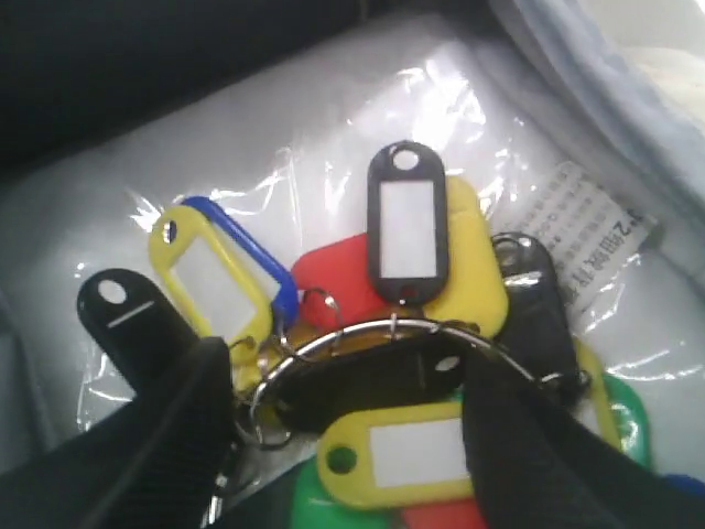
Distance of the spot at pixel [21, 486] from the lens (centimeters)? 6.4 centimeters
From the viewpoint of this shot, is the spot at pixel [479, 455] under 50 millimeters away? No
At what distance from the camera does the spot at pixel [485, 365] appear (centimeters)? 10.7 centimeters
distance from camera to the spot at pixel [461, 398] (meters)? 0.118 meters
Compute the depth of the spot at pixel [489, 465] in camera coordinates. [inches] 3.9 inches
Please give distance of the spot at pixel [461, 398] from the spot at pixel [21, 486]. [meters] 0.083 meters
